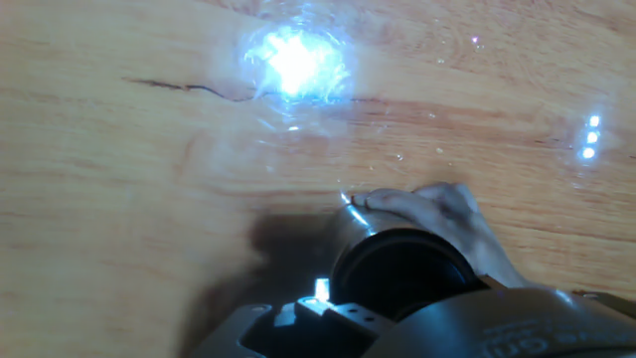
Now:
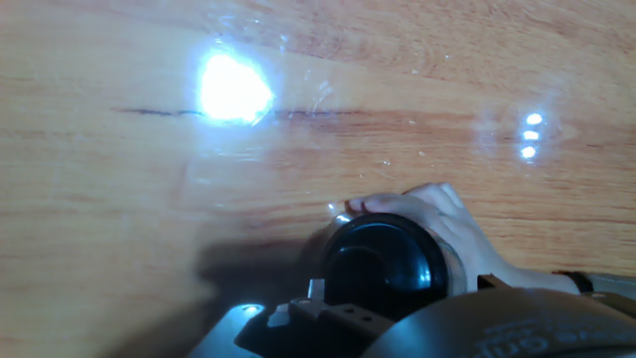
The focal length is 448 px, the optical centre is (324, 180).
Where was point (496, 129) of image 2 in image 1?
[526, 131]
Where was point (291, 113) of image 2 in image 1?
[303, 97]
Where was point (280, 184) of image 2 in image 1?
[286, 169]
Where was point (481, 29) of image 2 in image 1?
[520, 19]
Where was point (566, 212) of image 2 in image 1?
[597, 228]
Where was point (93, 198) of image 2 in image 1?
[100, 166]
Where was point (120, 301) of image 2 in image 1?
[119, 269]
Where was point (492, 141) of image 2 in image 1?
[520, 143]
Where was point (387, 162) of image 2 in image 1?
[400, 156]
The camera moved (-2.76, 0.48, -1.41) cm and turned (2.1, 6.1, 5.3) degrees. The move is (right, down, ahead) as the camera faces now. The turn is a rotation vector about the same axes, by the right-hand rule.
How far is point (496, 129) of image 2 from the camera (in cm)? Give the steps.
In image 1: (526, 131)
Lens distortion: small
Corrected for the turn = (526, 131) rotated by (-2.1, -6.1, -5.3) degrees = (466, 134)
Shift in x = 466 − 496 = -30 px
Pixels from centre = 466 − 324 = 142 px
Depth = (focal length × move right − pixels from centre × move ahead) ÷ shift = (448 × (-2.76) − 142 × (-1.41)) ÷ (-30) = (-1236.48 − (-200.22)) ÷ (-30) = -1036.26 ÷ (-30) = 34.5 cm
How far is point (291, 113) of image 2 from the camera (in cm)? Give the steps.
In image 1: (303, 97)
Lens distortion: small
Corrected for the turn = (303, 97) rotated by (-2.1, -6.1, -5.3) degrees = (248, 118)
Shift in x = 248 − 291 = -43 px
Pixels from centre = 248 − 324 = -76 px
Depth = (focal length × move right − pixels from centre × move ahead) ÷ shift = (448 × (-2.76) − (-76) × (-1.41)) ÷ (-43) = (-1236.48 − 107.16) ÷ (-43) = -1343.64 ÷ (-43) = 31.2 cm
